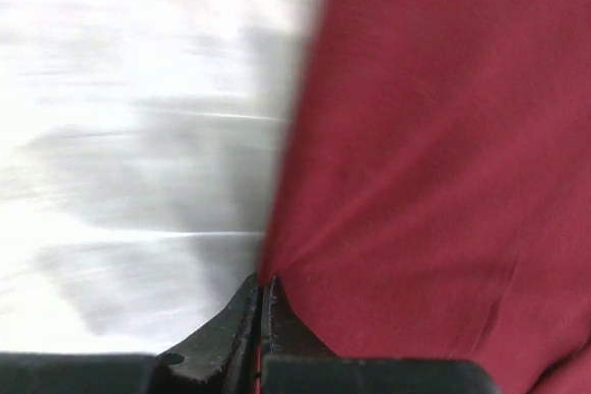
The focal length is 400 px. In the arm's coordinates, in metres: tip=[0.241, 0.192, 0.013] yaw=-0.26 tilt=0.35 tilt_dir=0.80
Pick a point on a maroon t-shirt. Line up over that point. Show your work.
Maroon t-shirt: pixel (430, 235)
Where the gripper would land: (261, 280)
Gap right in the picture ≈ 0.065 m
Gap up in the picture ≈ 0.014 m
Picture right, in the arm's axes = (cos(yaw), sin(yaw)) = (cos(-0.26), sin(-0.26)) = (0.966, -0.257)
Picture up, in the arm's axes = (-sin(yaw), cos(yaw)) = (0.257, 0.966)
Move = gap right × picture right + gap up × picture up = 0.065 × (0.966, -0.257) + 0.014 × (0.257, 0.966) = (0.066, -0.003) m
Target = tip + move = (0.241, 0.192) + (0.066, -0.003) = (0.307, 0.189) m
Length of the move = √(0.066² + (-0.003)²) = 0.066 m
Already lined up (within 0.02 m)? 0.066 ≥ 0.02, so no
